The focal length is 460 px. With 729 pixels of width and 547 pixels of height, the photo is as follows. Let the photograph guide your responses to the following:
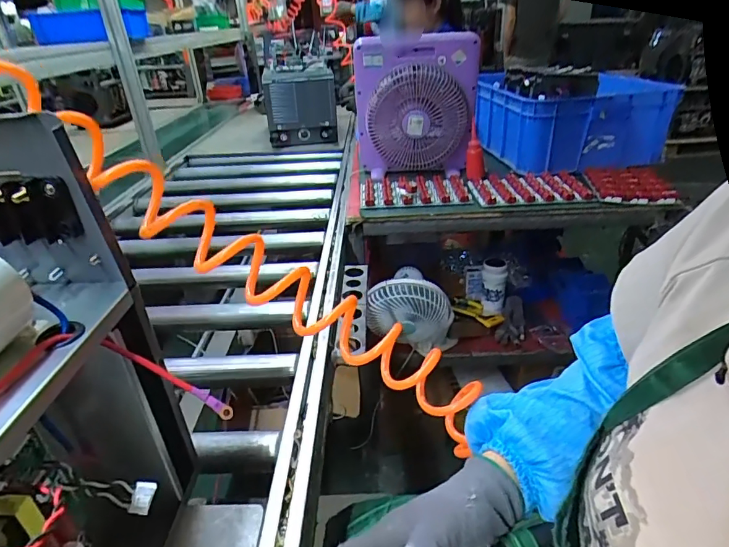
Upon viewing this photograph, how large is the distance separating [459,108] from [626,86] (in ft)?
1.269

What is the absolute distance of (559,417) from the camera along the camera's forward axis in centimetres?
37.0

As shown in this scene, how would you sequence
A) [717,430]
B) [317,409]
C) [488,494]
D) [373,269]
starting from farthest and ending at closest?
[373,269] > [317,409] > [488,494] > [717,430]

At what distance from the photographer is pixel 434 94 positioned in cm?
110.5

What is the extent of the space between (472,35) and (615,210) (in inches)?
19.80

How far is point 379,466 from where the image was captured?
1.325m

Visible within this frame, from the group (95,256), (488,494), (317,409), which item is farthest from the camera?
(317,409)

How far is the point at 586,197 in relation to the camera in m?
1.028

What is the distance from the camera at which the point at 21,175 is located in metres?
0.347

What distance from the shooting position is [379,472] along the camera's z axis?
132.0 centimetres

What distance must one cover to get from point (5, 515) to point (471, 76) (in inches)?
45.28

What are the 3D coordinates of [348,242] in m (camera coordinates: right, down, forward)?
(-0.038, -0.072, 1.077)

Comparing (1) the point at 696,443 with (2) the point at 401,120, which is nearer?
(1) the point at 696,443

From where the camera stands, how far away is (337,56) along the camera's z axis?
7.523ft

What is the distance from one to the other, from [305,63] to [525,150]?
3.227 ft

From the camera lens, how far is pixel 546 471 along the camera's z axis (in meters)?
0.336

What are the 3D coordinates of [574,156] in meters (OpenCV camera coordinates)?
(0.528, -0.295, 1.153)

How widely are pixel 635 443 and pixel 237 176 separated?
1430 mm

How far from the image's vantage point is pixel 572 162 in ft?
3.804

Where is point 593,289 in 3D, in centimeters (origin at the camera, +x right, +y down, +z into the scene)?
(64.5, 4.6, 128.9)

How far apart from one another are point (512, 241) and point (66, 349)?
1.385m

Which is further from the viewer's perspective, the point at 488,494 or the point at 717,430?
the point at 488,494

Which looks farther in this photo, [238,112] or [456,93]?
[238,112]
